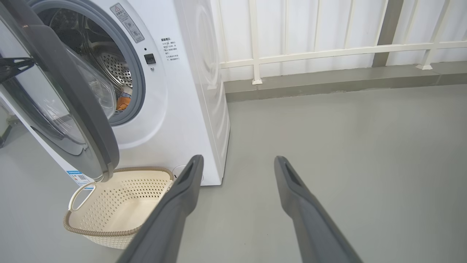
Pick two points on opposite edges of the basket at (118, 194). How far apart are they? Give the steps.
True size ≈ 22.7 cm
Edge pixels: (87, 238), (138, 167)
Size in the image = √((138 - 87)² + (238 - 167)²) = 87 px
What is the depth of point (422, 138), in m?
0.68
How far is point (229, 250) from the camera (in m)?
0.45
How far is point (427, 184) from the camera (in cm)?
51.1
